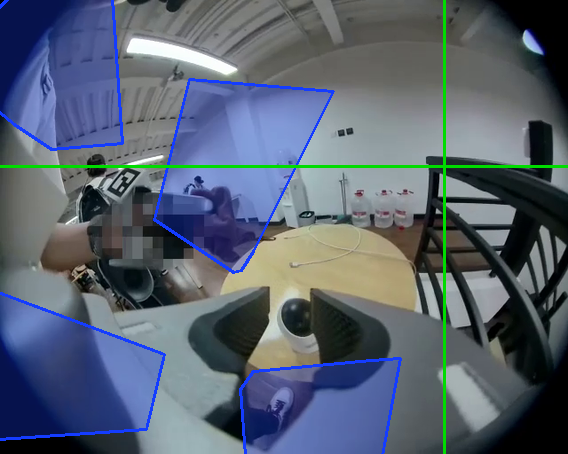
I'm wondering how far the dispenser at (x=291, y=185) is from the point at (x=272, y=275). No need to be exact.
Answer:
1.7 metres
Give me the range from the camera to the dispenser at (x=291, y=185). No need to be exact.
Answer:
1.9 metres
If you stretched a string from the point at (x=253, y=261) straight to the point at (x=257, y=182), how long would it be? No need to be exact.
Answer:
2.0 metres
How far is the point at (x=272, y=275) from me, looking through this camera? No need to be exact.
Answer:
0.4 metres
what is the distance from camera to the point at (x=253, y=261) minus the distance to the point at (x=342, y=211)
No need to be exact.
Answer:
-1.5 metres
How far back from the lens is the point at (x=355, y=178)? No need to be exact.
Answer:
1.7 metres
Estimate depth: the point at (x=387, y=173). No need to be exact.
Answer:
1.5 metres
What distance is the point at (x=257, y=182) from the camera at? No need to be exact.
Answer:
2.3 metres
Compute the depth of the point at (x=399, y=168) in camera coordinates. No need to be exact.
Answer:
1.4 metres
